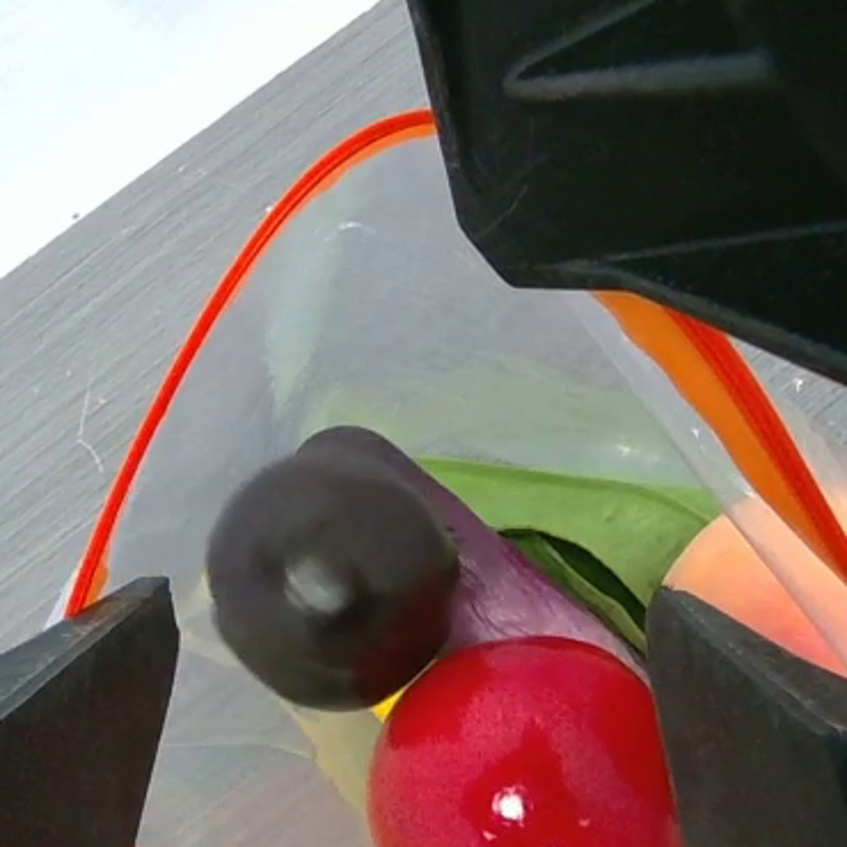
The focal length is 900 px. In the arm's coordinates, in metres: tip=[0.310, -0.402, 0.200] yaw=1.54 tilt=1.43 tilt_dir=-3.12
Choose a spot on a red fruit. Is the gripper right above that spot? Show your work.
Red fruit: at (525, 832)
Going straight down, the gripper lands at: (499, 716)
Gap right in the image ≈ 0.004 m
Gap up in the image ≈ -0.025 m
Image right, in the arm's axes = (cos(yaw), sin(yaw)) = (cos(1.54), sin(1.54)) = (0.031, 1.000)
Image up, in the arm's axes = (-sin(yaw), cos(yaw)) = (-1.000, 0.031)
Move = gap right * image right + gap up * image up = 0.004 * (0.031, 1.000) + (-0.025) * (-1.000, 0.031) = (0.025, 0.003) m
Goal = tip + move = (0.310, -0.402) + (0.025, 0.003) = (0.335, -0.399) m
Distance to move = sqrt(0.025^2 + 0.003^2) = 0.025 m
Lined up (within 0.02 m)? 0.025 >= 0.02, so no
